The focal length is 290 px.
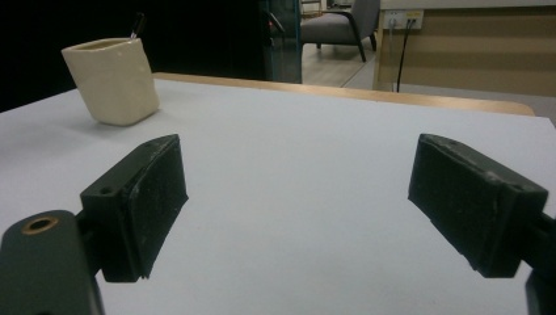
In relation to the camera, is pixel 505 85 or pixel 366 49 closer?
pixel 505 85

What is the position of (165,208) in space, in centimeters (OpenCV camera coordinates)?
(-3.4, 1.5, 8.6)

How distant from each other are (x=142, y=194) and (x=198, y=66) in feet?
5.38

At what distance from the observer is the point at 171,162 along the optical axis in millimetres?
91

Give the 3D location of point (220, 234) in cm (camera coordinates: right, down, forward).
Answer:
(-4.4, 6.0, 22.2)

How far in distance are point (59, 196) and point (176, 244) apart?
0.15 m

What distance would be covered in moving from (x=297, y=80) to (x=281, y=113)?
1908mm

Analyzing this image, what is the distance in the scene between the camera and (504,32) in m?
1.21

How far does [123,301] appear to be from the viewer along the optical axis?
0.18 metres

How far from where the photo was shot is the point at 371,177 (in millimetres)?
267

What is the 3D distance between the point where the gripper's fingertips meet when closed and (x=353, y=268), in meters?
0.11

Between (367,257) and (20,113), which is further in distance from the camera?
(20,113)

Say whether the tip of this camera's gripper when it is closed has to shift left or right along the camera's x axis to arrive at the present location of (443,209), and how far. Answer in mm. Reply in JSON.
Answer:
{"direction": "right", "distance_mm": 44}

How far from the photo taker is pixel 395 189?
0.25m

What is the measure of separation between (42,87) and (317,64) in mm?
2724

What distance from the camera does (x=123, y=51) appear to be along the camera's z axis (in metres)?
0.38

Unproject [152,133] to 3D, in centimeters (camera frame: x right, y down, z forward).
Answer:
(-17.1, -3.3, 39.1)

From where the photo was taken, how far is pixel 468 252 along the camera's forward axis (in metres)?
0.08

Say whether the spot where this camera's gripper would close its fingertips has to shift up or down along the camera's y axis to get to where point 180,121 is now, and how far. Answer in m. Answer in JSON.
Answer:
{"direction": "up", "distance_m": 0.059}

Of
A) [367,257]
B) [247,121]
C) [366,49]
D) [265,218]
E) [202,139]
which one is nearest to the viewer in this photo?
[367,257]

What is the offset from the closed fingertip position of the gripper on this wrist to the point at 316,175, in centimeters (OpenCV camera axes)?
(2.9, 1.1, 16.6)

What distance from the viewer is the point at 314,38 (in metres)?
3.17

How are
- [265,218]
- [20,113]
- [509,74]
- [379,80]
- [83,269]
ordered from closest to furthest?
[83,269]
[265,218]
[20,113]
[509,74]
[379,80]

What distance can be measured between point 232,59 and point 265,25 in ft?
0.84

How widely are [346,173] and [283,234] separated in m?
0.10

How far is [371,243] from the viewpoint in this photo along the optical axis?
202mm

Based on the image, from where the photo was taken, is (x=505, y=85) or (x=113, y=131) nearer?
(x=113, y=131)
